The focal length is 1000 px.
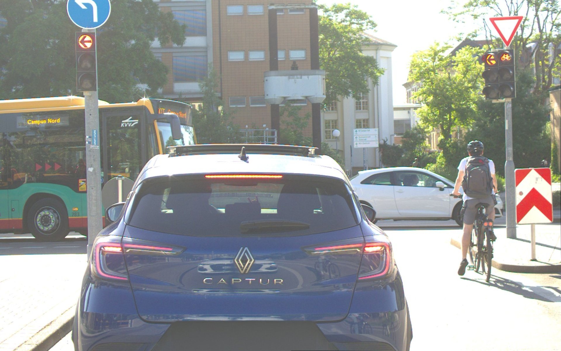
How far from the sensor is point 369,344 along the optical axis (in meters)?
4.89

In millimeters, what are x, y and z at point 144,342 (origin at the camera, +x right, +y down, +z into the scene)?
(-648, 815, 4827)

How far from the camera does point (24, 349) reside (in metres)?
7.52

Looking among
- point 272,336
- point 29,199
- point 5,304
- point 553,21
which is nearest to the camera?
point 272,336

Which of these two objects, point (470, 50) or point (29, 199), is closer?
point (29, 199)

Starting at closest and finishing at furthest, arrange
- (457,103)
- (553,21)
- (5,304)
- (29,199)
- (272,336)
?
1. (272,336)
2. (5,304)
3. (29,199)
4. (553,21)
5. (457,103)

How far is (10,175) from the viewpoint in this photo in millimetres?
23680

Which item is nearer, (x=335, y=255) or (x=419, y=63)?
(x=335, y=255)

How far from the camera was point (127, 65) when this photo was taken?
53.5 meters

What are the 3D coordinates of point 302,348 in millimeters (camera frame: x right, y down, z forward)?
(118, 850, 4849)

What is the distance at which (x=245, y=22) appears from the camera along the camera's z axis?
79450 mm

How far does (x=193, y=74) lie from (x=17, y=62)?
25363 mm

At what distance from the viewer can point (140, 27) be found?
5531 centimetres

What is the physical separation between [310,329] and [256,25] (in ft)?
248

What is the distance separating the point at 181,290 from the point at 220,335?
293 mm

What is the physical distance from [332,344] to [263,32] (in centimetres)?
7558

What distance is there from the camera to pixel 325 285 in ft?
16.0

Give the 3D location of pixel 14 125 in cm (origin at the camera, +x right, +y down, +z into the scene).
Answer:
(-566, -100, 2145)

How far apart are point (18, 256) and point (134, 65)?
123ft

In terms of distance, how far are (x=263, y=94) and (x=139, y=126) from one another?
59.1 meters

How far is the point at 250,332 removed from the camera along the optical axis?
15.9 ft

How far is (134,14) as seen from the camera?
5497 centimetres

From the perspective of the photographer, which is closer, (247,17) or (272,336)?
(272,336)
